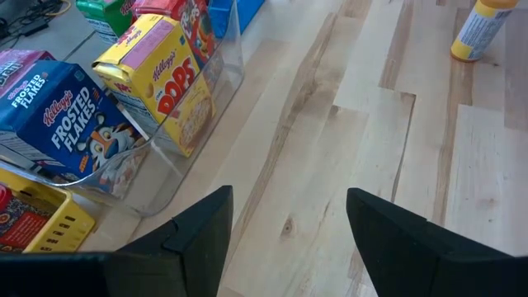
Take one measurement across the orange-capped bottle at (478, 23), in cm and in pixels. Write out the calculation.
True size ≈ 3.6 cm
Opposite edges: (468, 17), (495, 35)
Size in pixels = √((495 − 468)² + (35 − 17)²) = 32 px
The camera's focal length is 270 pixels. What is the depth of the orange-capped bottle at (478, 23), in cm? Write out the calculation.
Distance from the camera = focal length × true size ÷ size in pixels = 270 × 3.6 ÷ 32 = 30.4 cm
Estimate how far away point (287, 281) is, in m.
0.226
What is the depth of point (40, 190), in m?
0.254
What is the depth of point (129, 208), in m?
0.271
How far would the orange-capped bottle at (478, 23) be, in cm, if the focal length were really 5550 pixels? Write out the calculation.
Distance from the camera = focal length × true size ÷ size in pixels = 5550 × 3.6 ÷ 32 = 624.4 cm
